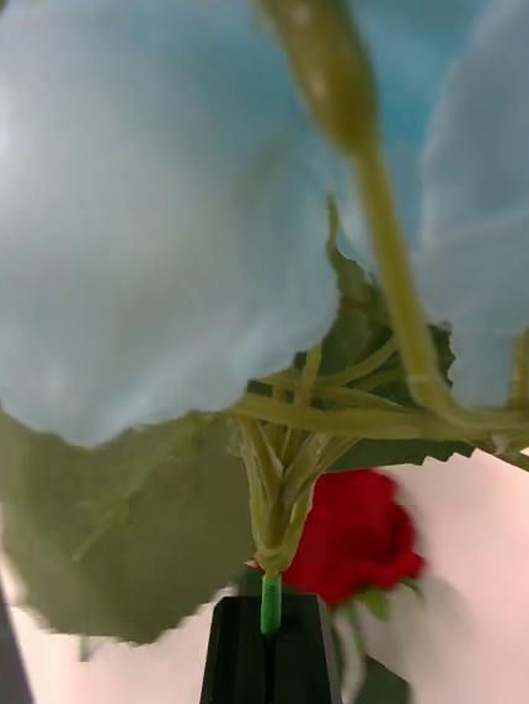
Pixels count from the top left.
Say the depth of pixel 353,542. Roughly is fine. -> about 21 cm
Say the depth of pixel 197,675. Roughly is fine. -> about 31 cm
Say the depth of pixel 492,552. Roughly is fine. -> about 20 cm
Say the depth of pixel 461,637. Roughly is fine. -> about 21 cm
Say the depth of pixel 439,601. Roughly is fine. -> about 22 cm
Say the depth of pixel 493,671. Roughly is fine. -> about 19 cm
